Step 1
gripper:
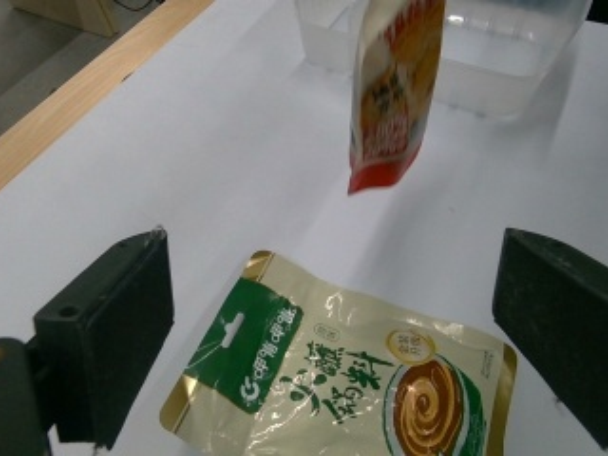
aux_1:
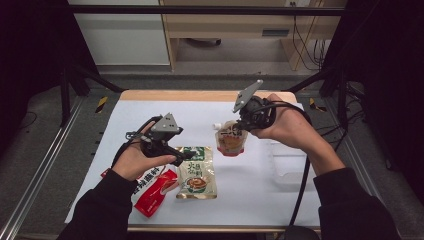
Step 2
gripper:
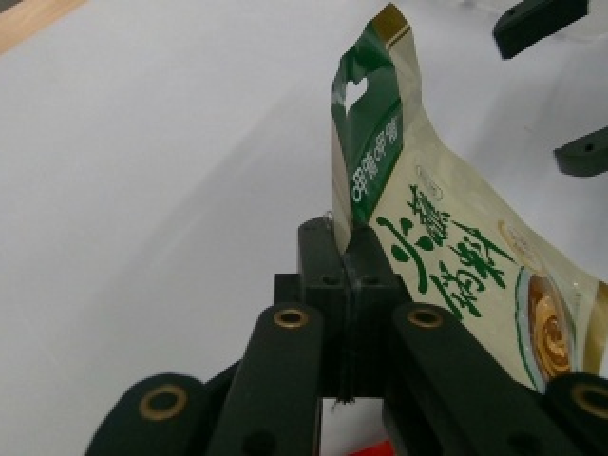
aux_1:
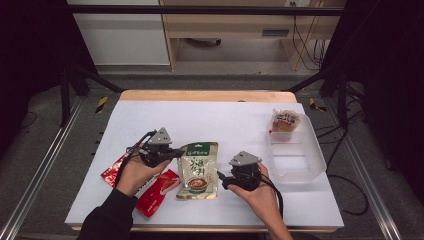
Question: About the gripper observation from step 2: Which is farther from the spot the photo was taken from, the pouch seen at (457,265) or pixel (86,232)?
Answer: Pixel (86,232)

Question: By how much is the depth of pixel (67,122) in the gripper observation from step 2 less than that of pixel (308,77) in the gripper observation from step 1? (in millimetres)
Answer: 148 millimeters

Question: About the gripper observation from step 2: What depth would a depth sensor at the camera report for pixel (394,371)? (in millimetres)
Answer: 78 millimeters

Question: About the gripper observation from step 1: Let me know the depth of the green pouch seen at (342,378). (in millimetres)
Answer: 243 millimeters

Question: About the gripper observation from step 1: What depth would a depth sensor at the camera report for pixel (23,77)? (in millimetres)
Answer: 1426 millimeters

